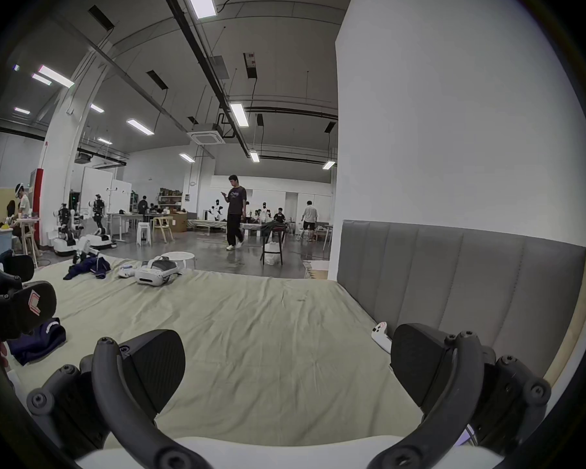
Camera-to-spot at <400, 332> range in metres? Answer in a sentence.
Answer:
By my estimate, the spot at <400, 332> is 0.08 m from the camera.
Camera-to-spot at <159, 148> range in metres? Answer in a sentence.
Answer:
By my estimate, the spot at <159, 148> is 6.83 m from the camera.
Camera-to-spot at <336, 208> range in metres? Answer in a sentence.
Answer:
By my estimate, the spot at <336, 208> is 1.51 m from the camera.
